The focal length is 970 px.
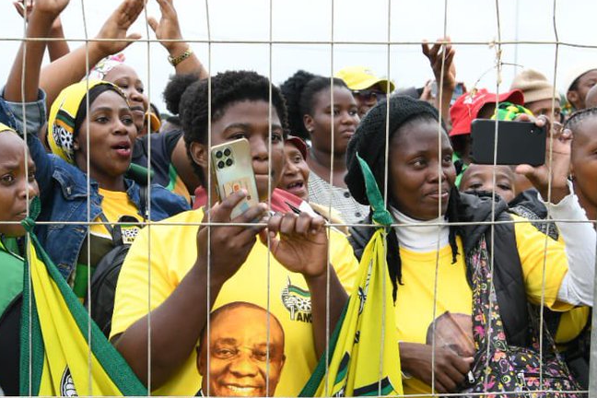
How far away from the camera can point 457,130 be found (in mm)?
4531

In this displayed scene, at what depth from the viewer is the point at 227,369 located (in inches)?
91.7

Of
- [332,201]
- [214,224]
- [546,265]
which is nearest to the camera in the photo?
[214,224]

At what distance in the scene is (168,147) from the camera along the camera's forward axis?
4.44 metres

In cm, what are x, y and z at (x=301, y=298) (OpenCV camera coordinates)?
(1, 25, 244)

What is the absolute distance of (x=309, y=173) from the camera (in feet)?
13.2

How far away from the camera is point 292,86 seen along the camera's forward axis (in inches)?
202

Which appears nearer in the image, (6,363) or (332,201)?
(6,363)

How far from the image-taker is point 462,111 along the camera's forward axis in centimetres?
451

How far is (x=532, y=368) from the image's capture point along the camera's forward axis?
2.53 meters

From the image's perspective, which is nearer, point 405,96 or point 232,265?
point 232,265

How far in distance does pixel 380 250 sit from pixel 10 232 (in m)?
0.96

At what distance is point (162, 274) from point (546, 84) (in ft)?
11.1

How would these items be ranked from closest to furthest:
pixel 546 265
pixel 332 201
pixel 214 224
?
1. pixel 214 224
2. pixel 546 265
3. pixel 332 201

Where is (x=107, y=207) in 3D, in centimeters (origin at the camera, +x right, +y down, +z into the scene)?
(-72, 3, 359)

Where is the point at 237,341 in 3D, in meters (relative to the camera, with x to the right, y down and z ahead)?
(-0.15, 0.35, 2.34)

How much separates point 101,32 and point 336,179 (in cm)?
135

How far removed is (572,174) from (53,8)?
1822mm

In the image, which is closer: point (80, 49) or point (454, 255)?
point (454, 255)

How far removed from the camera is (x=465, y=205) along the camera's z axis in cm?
283

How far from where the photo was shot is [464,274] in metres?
2.66

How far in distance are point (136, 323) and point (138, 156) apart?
2.15 metres

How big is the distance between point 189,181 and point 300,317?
194 cm
